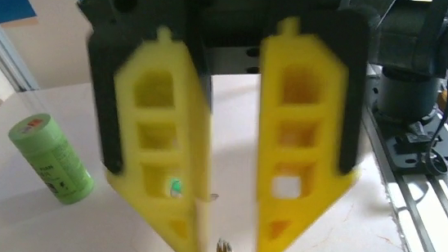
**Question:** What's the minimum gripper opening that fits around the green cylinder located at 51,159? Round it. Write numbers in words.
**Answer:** five centimetres

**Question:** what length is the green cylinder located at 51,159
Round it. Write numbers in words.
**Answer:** eleven centimetres

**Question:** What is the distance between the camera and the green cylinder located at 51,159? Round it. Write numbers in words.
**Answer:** thirty-six centimetres

